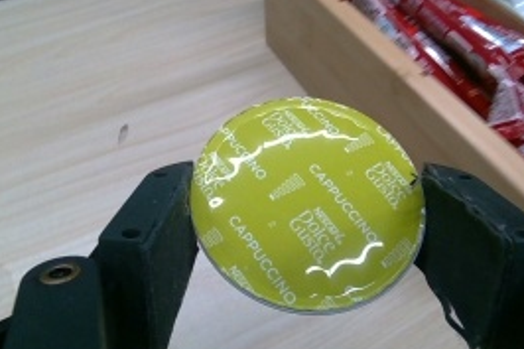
Please check if the yellow-lidded cappuccino capsule @ <308, 208>'s width goes beyond 2 centimetres. Answer: Yep.
Could you estimate how far the yellow-lidded cappuccino capsule @ <308, 208> is from the camera? Answer: The yellow-lidded cappuccino capsule @ <308, 208> sits about 8.6 centimetres away.
